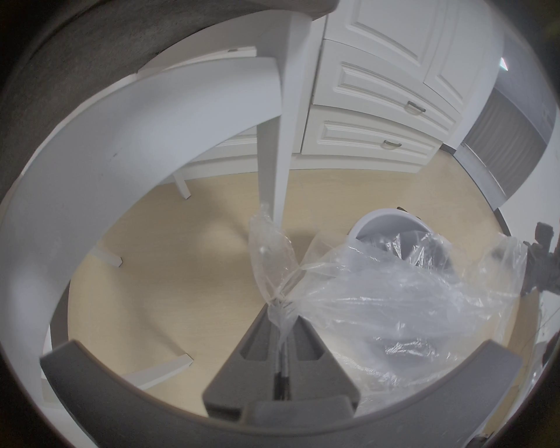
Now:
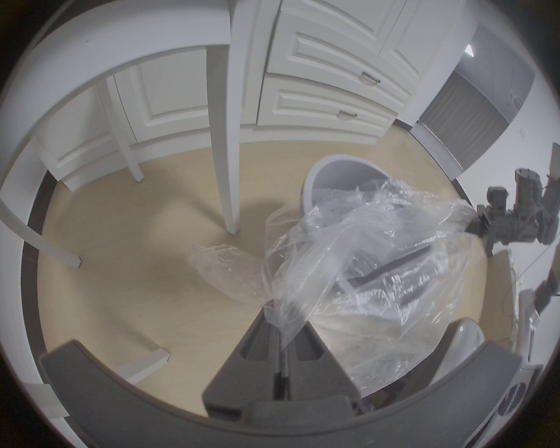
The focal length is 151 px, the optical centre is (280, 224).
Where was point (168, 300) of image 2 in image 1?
[200, 314]
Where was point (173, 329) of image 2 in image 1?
[200, 339]
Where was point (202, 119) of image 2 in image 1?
[250, 146]
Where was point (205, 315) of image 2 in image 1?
[231, 333]
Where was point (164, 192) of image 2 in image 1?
[208, 212]
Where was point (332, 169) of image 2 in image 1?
[372, 224]
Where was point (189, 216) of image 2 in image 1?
[230, 239]
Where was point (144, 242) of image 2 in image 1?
[186, 256]
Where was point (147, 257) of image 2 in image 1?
[186, 271]
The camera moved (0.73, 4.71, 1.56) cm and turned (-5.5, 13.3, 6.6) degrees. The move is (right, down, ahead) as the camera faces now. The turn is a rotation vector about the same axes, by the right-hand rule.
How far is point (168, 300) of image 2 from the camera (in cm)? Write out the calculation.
Same point in image 1: (200, 314)
Lens distortion: too large to triangulate
Estimated depth ≈ 26.0 cm
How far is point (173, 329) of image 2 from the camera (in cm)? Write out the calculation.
Same point in image 1: (200, 339)
Lens distortion: too large to triangulate
Estimated depth ≈ 23.5 cm
